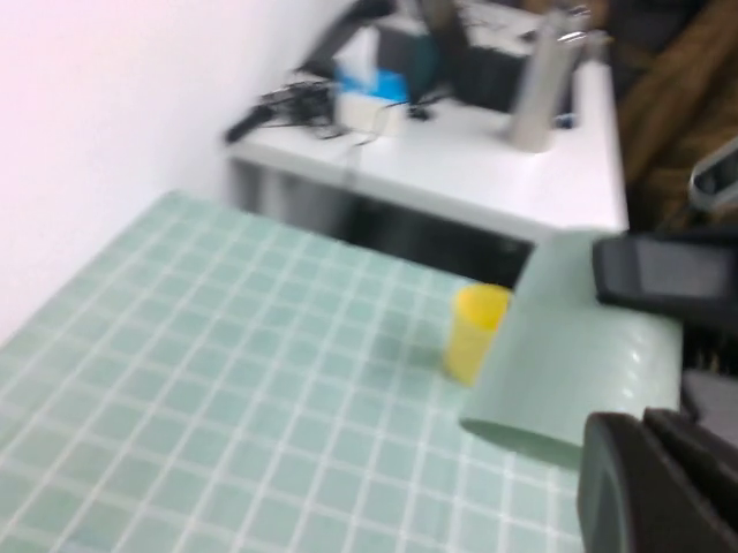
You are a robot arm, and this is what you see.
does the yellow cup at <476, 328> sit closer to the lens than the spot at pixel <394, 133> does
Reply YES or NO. YES.
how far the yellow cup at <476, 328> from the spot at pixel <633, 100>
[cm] Around 125.0cm.
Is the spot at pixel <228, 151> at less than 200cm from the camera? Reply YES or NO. YES.
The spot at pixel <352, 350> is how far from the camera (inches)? Around 28.1in.
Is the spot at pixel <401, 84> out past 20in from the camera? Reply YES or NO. YES.
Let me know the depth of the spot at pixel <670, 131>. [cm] Around 162.1cm.
